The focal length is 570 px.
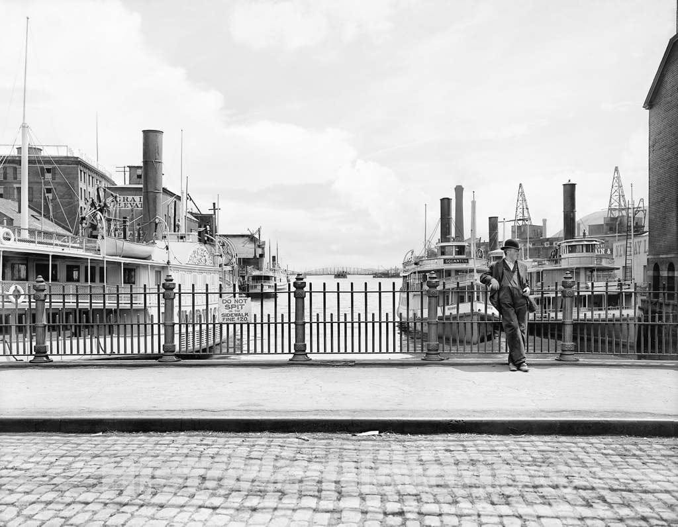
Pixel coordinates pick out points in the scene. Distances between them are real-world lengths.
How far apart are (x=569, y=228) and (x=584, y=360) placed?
49.4m

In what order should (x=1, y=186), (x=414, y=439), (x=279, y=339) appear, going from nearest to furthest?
1. (x=414, y=439)
2. (x=279, y=339)
3. (x=1, y=186)

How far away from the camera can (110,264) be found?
28.9 metres

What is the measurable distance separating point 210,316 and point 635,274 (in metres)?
36.1

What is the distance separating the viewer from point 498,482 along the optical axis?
4574 millimetres

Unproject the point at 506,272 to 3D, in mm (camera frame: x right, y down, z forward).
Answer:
(2790, 149, 9469)

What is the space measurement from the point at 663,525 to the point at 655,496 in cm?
52

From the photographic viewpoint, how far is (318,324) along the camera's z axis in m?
10.8

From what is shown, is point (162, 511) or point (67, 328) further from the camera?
point (67, 328)

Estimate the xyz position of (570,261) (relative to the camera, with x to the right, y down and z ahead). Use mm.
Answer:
(17909, -128, 43906)

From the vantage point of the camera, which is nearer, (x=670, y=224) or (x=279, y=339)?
(x=670, y=224)

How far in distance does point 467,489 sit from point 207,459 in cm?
235

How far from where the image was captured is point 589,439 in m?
5.88

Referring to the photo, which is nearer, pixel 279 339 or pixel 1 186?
pixel 279 339

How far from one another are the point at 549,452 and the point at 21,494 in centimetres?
457

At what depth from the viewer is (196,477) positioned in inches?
186

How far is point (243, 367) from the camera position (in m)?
9.94

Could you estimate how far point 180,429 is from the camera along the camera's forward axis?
6.30 meters

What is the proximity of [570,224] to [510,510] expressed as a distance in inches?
2225

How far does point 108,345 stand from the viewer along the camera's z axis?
21.2 metres

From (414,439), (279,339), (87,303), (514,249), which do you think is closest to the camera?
(414,439)

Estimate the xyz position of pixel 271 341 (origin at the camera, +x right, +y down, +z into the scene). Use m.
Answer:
(-4.08, 4.73, 34.47)

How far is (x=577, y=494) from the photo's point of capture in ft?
14.1
